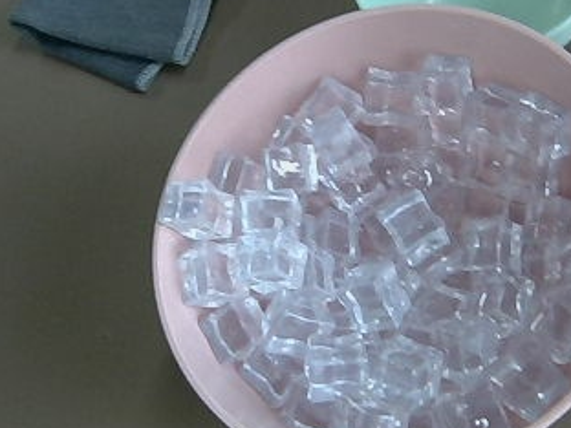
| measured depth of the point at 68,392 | 0.460 meters. |
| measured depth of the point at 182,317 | 0.356 meters. |
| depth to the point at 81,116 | 0.532 meters. |
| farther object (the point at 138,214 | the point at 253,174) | The point at 138,214. |
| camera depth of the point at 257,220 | 0.381 meters. |
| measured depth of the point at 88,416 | 0.451 meters. |
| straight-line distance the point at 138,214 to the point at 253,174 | 0.123 meters. |
